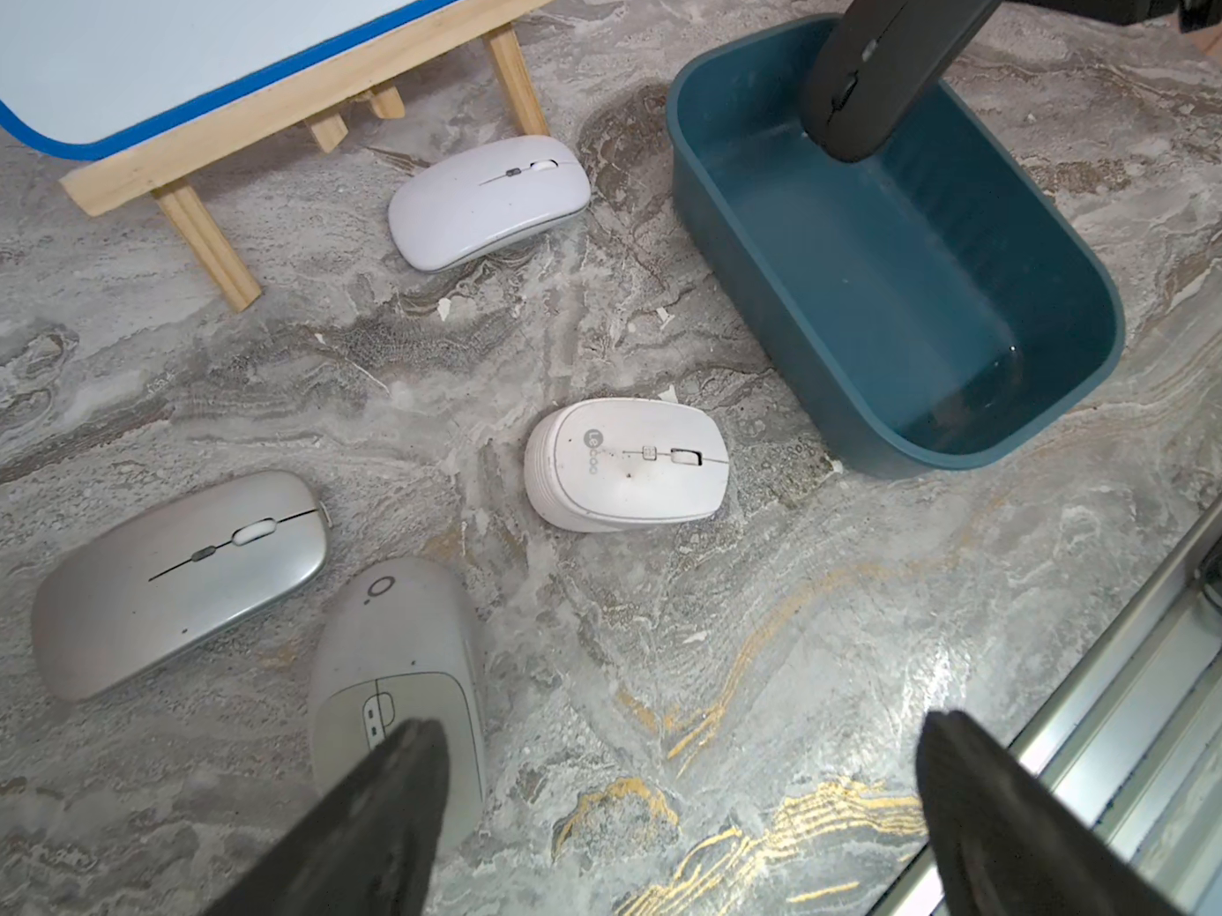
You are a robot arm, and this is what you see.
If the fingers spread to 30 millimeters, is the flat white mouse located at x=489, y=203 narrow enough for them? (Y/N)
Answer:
N
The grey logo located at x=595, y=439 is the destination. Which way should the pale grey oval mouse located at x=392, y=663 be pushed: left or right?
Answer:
right
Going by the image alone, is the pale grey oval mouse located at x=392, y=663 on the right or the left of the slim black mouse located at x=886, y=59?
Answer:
left
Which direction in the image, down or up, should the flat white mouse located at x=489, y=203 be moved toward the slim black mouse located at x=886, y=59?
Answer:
up
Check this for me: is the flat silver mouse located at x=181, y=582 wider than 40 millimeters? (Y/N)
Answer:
Y
